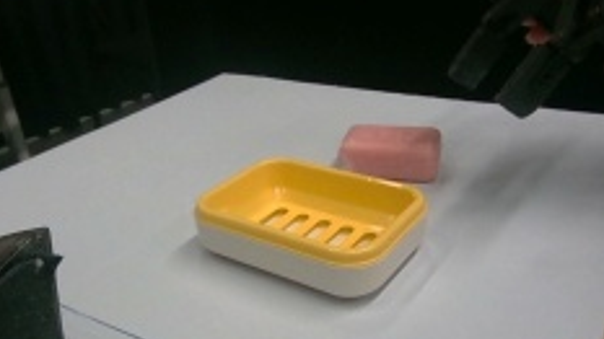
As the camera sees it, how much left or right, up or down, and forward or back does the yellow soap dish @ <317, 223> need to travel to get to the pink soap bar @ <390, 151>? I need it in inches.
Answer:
2 to the right / 2 up / 2 forward
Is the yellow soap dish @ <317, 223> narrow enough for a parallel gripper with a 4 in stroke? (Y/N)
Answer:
N.
